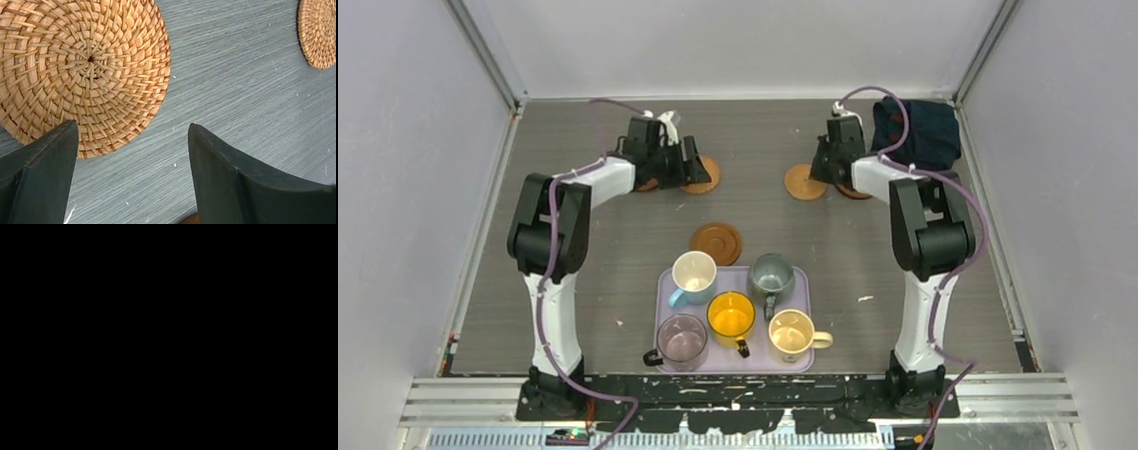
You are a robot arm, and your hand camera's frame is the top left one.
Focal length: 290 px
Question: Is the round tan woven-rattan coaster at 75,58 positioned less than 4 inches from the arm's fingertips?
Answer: yes

